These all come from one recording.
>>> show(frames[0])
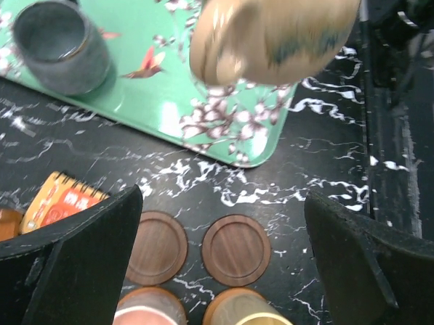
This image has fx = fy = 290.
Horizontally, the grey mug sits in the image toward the left.
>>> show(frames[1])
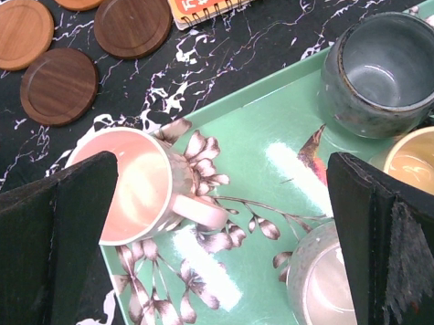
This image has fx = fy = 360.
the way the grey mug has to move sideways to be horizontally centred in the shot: left.
